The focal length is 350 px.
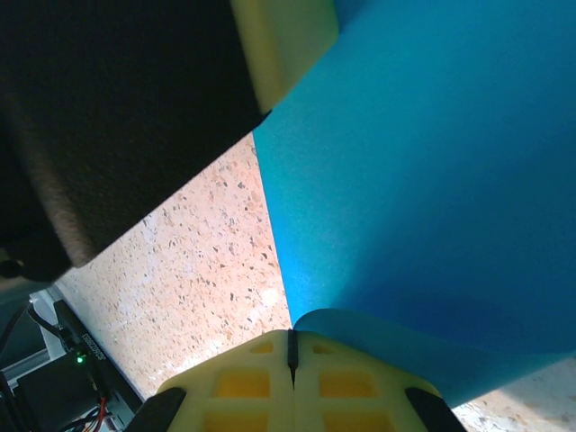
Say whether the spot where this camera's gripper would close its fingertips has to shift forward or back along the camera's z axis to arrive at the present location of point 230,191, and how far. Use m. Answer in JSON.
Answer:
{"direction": "forward", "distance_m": 0.038}

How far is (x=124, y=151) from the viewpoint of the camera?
0.155ft

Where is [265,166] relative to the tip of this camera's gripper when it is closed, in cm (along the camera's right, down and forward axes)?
(-0.9, -5.2, 2.1)

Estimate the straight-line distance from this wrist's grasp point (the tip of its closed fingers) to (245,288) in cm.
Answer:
5.5

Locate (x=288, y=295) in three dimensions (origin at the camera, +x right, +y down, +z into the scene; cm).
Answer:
(0.0, 2.7, 12.5)

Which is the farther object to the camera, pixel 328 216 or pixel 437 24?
pixel 328 216

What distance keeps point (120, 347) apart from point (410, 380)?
1.013ft

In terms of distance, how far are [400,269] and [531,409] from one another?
0.042 meters

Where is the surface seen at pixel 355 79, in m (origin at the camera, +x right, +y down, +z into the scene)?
(0.016, -0.034, 0.084)

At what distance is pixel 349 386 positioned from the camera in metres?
0.070

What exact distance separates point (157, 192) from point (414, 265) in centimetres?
6.6

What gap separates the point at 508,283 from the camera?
2.94 inches

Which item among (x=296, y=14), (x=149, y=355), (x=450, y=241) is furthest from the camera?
(x=149, y=355)

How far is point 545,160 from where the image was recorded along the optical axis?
0.065m

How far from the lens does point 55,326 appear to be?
42.0 centimetres

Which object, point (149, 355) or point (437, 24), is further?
point (149, 355)

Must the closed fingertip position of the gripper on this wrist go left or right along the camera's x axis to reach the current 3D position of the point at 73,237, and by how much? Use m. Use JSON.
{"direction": "left", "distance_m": 0.031}

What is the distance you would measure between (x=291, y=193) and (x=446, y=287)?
0.169ft

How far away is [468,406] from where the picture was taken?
91 mm

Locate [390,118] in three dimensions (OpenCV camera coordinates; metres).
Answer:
(0.024, -0.024, 0.083)

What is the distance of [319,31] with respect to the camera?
68 millimetres

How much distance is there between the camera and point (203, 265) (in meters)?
0.162

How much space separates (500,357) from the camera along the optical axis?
3.14 inches

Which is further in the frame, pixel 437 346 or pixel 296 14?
pixel 437 346

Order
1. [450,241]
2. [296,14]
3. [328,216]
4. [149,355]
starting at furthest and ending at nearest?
[149,355]
[328,216]
[450,241]
[296,14]

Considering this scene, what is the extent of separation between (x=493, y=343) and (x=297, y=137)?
7.2 cm

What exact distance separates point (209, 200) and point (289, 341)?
0.078m
